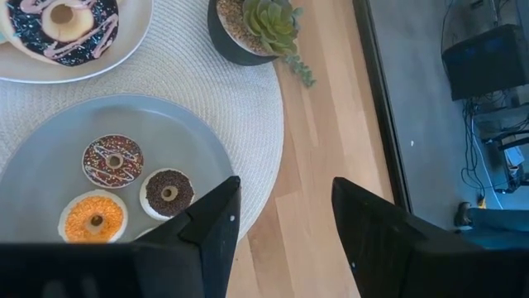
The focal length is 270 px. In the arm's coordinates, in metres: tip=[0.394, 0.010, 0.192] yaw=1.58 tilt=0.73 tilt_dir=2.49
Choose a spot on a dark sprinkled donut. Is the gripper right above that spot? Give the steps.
Dark sprinkled donut: at (74, 53)
Spot straight below the gripper: (187, 197)
Error right in the image: about -0.107 m
Error up in the image: about 0.120 m
Image right, in the arm's axes = (cos(yaw), sin(yaw)) = (cos(1.58), sin(1.58)) = (-0.009, 1.000)
Image up, in the arm's axes = (-sin(yaw), cos(yaw)) = (-1.000, -0.009)
Move = error right * image right + error up * image up = -0.107 * (-0.009, 1.000) + 0.120 * (-1.000, -0.009) = (-0.119, -0.108) m
New position = tip + move = (0.394, 0.010) + (-0.119, -0.108) = (0.275, -0.098) m
Distance to move = sqrt((-0.119)^2 + (-0.108)^2) = 0.161 m
Lined up (within 0.02 m)? 0.161 >= 0.02, so no
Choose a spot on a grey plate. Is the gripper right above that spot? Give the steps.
Grey plate: at (43, 180)
Spot straight below the gripper: (187, 197)
Error right in the image: about -0.119 m
Error up in the image: about 0.013 m
Image right, in the arm's axes = (cos(yaw), sin(yaw)) = (cos(1.58), sin(1.58)) = (-0.009, 1.000)
Image up, in the arm's axes = (-sin(yaw), cos(yaw)) = (-1.000, -0.009)
Move = error right * image right + error up * image up = -0.119 * (-0.009, 1.000) + 0.013 * (-1.000, -0.009) = (-0.012, -0.119) m
New position = tip + move = (0.394, 0.010) + (-0.012, -0.119) = (0.382, -0.109) m
Distance to move = sqrt((-0.012)^2 + (-0.119)^2) = 0.120 m
Lined up (within 0.02 m)? 0.120 >= 0.02, so no
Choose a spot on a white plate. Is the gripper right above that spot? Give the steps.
White plate: at (22, 69)
Spot straight below the gripper: (187, 197)
Error right in the image: about -0.140 m
Error up in the image: about 0.100 m
Image right, in the arm's axes = (cos(yaw), sin(yaw)) = (cos(1.58), sin(1.58)) = (-0.009, 1.000)
Image up, in the arm's axes = (-sin(yaw), cos(yaw)) = (-1.000, -0.009)
Move = error right * image right + error up * image up = -0.140 * (-0.009, 1.000) + 0.100 * (-1.000, -0.009) = (-0.099, -0.141) m
New position = tip + move = (0.394, 0.010) + (-0.099, -0.141) = (0.295, -0.131) m
Distance to move = sqrt((-0.099)^2 + (-0.141)^2) = 0.172 m
Lined up (within 0.02 m)? 0.172 >= 0.02, so no
